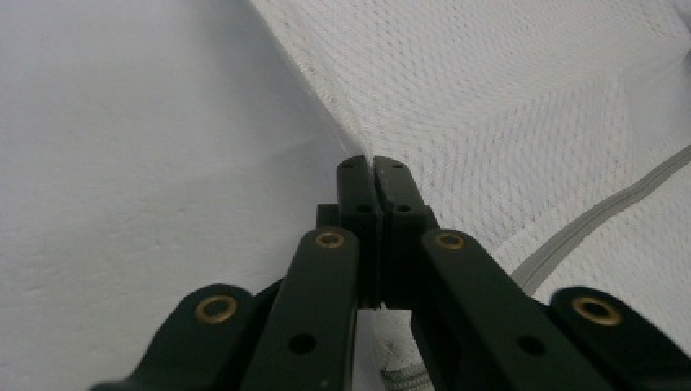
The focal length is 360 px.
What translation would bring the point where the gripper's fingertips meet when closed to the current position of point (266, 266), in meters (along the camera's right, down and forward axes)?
(-0.030, 0.028, 0.007)

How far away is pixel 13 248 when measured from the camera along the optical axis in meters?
0.092

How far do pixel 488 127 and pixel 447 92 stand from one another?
0.027 m

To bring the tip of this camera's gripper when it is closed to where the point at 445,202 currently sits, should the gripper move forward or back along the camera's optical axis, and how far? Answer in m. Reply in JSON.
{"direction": "forward", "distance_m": 0.038}

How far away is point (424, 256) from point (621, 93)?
253 mm

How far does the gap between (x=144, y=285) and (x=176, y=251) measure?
1.3 centimetres

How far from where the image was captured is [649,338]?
0.053 meters

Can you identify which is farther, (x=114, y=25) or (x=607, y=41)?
(x=607, y=41)

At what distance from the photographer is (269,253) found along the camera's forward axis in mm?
117

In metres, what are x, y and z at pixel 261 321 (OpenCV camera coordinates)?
(-0.015, 0.022, 0.063)

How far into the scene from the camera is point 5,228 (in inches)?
3.66

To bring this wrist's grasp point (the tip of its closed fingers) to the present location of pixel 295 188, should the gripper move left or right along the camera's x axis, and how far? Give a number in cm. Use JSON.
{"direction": "left", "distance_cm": 2.3}

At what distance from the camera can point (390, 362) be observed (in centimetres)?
9.9

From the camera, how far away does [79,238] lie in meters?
0.099

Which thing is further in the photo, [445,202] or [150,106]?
[445,202]

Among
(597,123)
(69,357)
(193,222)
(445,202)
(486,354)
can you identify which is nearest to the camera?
(486,354)

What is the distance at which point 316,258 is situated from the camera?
70 mm

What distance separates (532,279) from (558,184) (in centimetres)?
6.1

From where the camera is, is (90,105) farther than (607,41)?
No

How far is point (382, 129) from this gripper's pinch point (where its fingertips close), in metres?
0.050

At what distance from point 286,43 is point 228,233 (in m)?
0.076

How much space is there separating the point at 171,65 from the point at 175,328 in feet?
0.342

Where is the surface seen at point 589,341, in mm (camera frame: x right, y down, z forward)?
(36, 22, 53)

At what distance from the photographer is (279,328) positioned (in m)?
0.053

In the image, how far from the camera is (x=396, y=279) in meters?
0.084

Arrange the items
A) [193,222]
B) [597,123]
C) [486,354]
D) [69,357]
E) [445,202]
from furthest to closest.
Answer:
[597,123], [445,202], [193,222], [69,357], [486,354]

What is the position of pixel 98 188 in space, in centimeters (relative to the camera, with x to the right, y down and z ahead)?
(-7.4, -0.2, 10.4)
